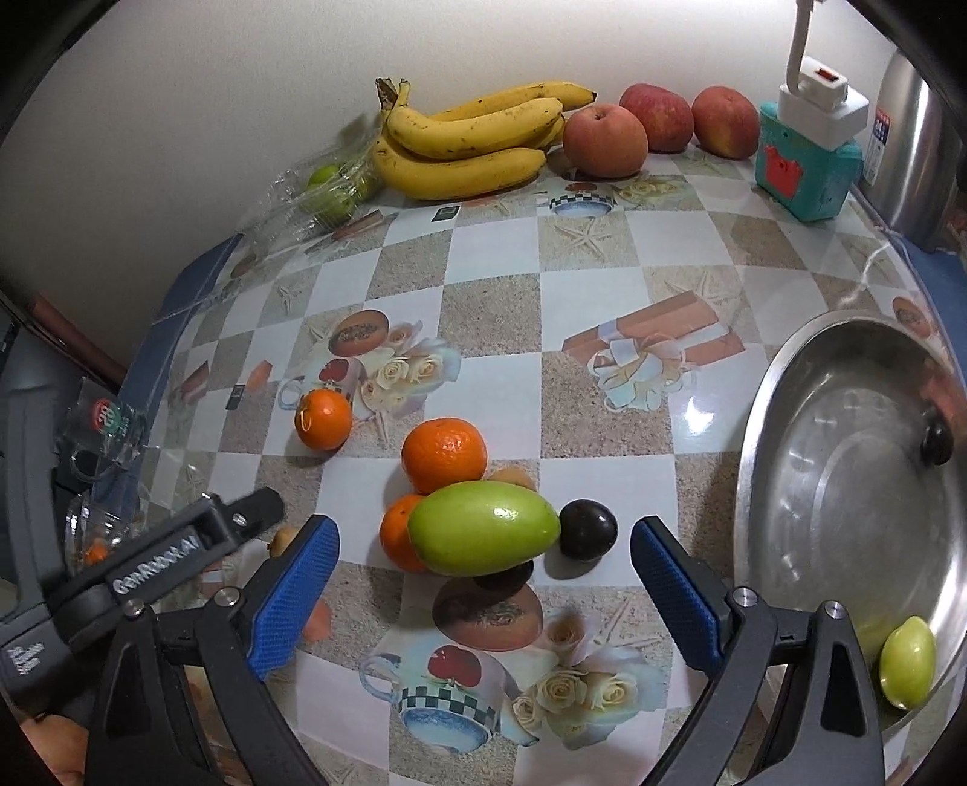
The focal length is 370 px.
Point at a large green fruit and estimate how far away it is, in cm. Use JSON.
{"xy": [475, 528], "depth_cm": 12.0}
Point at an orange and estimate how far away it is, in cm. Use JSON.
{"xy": [445, 451], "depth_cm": 16.0}
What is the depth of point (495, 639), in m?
0.149
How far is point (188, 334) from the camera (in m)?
0.355
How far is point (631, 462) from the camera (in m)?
0.166
